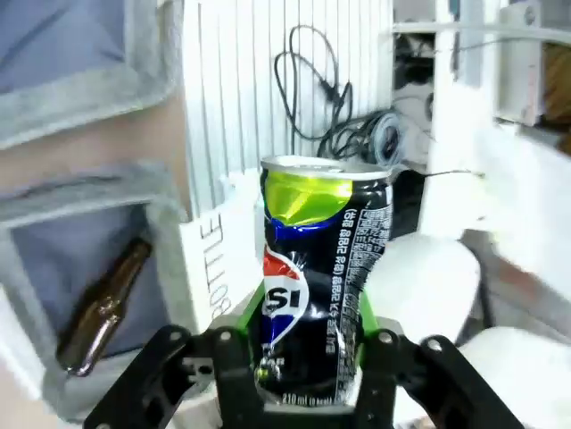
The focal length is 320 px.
### How much distance separates the camera from the dark blue can near <323, 242>, in inches?
4.2 in.

### Looking at this photo, what's the depth of pixel <151, 209>, in inches?
13.1 in.

### Which object, pixel <86, 264> or pixel <442, 202>, has more distance to the camera?
Pixel <442, 202>.

### distance pixel <113, 78> and the dark blue can near <323, 242>
Use inches.
10.8 in.

### Which of these is closer to the viewer: pixel <113, 78> or pixel <133, 261>?
Pixel <113, 78>.

### Find the depth of pixel <367, 358>. Use inches.
3.9 in.

